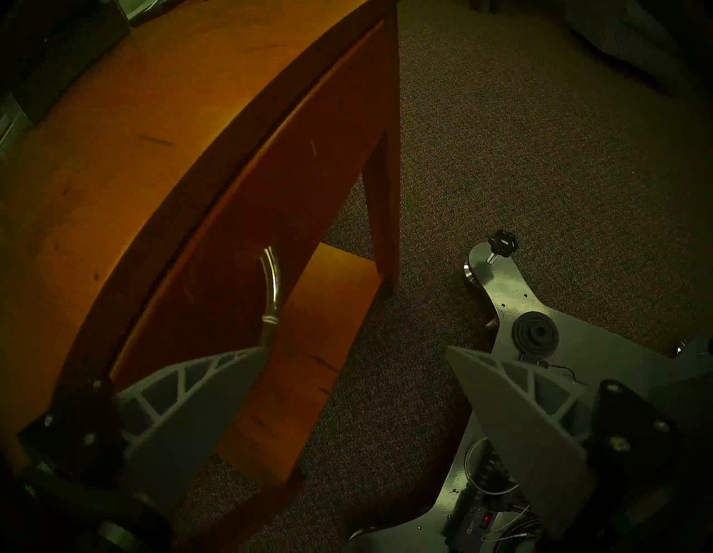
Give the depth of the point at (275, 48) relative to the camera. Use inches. About 4.7 in.
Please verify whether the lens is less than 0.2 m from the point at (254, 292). Yes.
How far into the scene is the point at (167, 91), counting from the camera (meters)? About 0.120 m.
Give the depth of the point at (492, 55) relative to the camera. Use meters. About 1.098 m.
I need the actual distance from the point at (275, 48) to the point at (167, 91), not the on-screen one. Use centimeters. About 6.2 cm.
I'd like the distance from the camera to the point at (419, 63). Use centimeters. About 111.2 cm.
